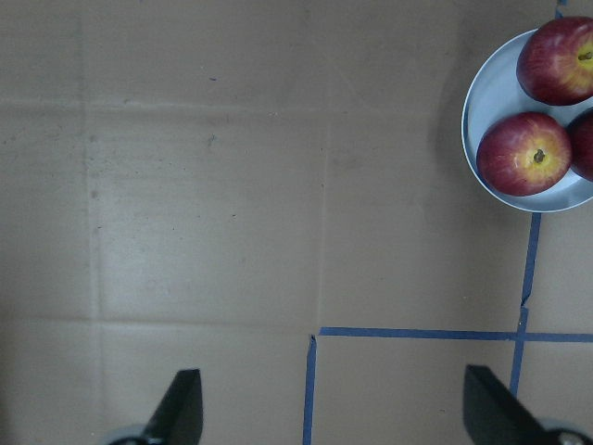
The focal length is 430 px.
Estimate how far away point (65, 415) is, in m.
0.500
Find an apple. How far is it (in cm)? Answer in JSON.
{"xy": [523, 157], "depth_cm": 39.0}
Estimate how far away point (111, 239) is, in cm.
46.5
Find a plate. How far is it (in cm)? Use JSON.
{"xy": [495, 97], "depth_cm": 44.2}
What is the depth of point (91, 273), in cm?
47.1
